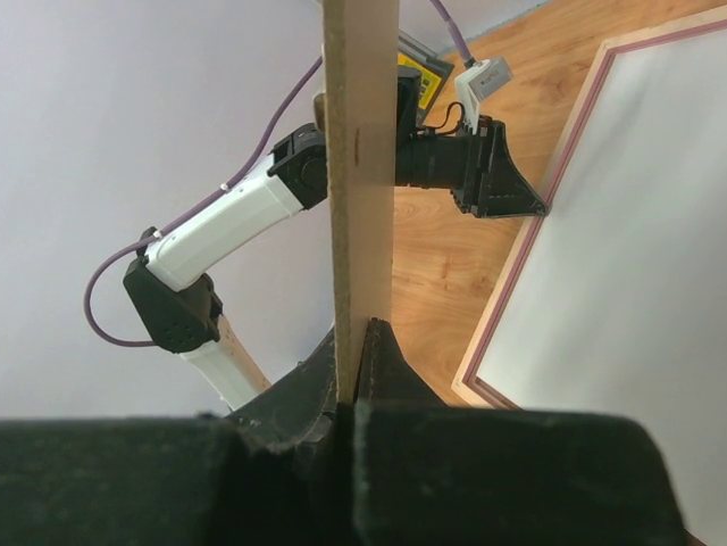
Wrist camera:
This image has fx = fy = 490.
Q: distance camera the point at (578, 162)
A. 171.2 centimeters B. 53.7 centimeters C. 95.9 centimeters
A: B
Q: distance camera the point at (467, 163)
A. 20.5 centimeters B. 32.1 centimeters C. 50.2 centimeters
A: C
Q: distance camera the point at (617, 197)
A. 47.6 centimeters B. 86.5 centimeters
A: A
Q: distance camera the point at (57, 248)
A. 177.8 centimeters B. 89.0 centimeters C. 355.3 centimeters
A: B
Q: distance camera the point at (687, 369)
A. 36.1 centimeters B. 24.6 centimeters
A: A
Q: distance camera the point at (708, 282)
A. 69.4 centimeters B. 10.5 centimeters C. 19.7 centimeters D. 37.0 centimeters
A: D
